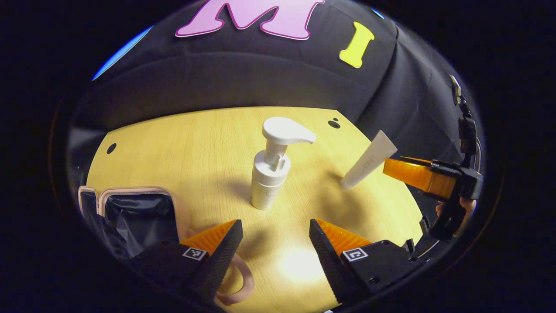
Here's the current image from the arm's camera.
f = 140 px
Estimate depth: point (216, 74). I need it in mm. 302 millimetres.
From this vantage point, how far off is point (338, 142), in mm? 445 millimetres.
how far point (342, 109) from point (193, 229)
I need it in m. 0.766 metres.
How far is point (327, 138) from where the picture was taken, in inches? 17.6 inches.
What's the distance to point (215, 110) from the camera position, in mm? 423 millimetres.
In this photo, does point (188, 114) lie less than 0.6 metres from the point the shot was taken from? Yes.
